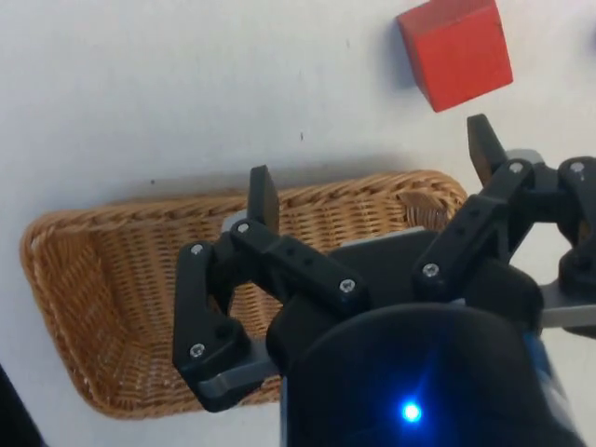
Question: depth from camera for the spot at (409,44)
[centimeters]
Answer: Around 34.4 cm.

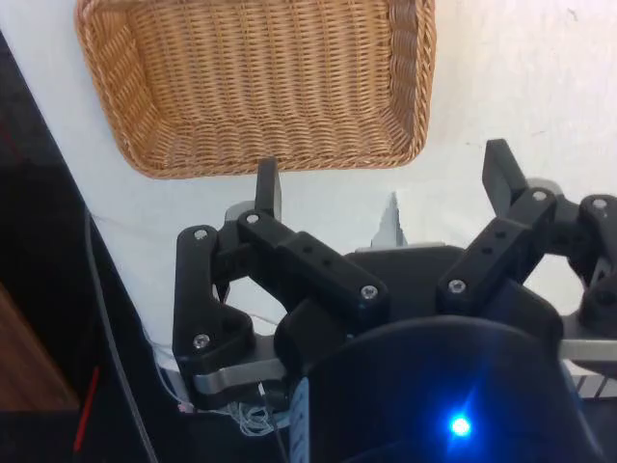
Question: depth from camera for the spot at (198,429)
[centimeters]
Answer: Around 114.0 cm.

